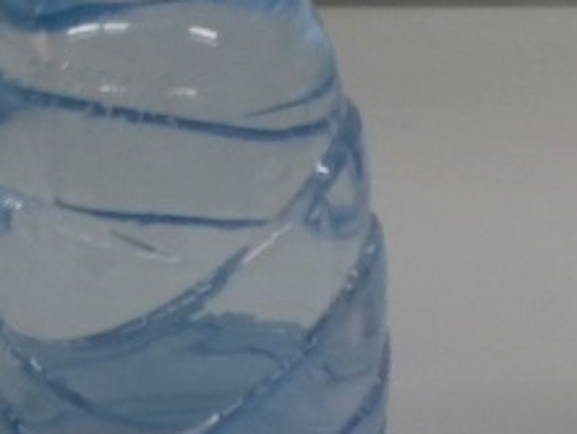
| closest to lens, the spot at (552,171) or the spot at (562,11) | The spot at (552,171). |
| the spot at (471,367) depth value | 11 in. |
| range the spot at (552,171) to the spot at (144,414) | 9 in. |
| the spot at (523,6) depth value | 18 in. |
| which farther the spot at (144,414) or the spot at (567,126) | The spot at (567,126). |
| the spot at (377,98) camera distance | 15 in. |
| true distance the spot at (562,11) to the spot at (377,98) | 4 in. |
